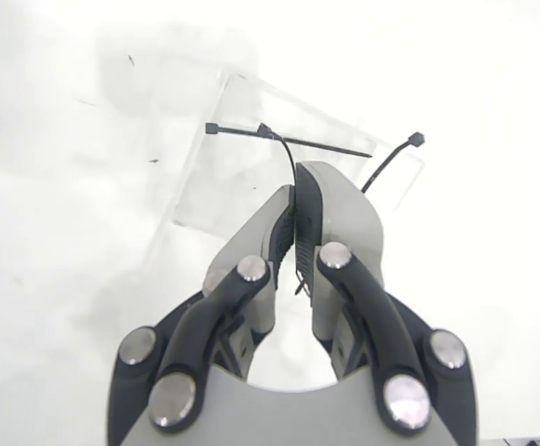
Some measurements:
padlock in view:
0
